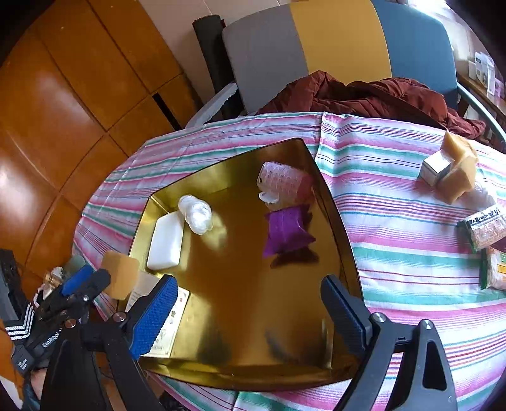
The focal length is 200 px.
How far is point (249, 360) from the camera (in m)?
0.165
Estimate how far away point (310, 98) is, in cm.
42.9
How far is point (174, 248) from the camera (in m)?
0.274
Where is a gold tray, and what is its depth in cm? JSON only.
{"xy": [257, 327], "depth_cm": 18.4}
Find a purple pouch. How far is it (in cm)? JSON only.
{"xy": [288, 236], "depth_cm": 19.8}
